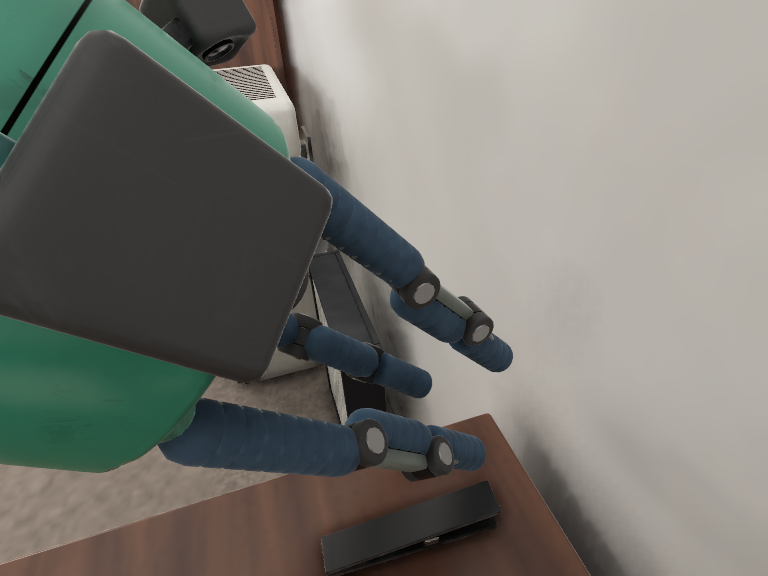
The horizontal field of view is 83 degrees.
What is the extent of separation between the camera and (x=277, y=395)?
2.675 ft

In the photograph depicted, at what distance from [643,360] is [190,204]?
173 millimetres

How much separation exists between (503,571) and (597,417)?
83mm

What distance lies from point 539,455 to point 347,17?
45.7 cm

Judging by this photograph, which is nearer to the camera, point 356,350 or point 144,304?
point 144,304

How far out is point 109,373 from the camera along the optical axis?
0.230ft

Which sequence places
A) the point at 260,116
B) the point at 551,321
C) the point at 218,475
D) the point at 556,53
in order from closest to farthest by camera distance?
the point at 260,116 → the point at 556,53 → the point at 551,321 → the point at 218,475

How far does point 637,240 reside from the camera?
0.518ft

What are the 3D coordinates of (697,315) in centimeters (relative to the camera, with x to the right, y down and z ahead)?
(10.2, 0.9, 14.1)

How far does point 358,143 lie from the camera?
537mm

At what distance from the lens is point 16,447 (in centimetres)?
7.4

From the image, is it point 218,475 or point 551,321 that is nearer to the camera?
point 551,321

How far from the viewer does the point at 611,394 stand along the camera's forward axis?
0.19m

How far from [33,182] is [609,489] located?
0.24 m

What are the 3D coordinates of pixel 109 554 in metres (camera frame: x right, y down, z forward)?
(-0.135, 0.131, 0.213)

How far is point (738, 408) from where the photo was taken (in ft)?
0.44

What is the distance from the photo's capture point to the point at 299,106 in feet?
3.35

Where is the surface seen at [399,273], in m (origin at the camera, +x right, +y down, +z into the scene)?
(0.005, -0.005, 0.145)

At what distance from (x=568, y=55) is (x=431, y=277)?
0.348 ft

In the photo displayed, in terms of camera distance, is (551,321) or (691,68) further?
(551,321)

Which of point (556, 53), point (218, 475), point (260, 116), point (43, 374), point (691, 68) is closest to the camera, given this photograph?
point (43, 374)

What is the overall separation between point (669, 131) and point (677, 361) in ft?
0.26

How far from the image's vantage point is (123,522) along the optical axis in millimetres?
639
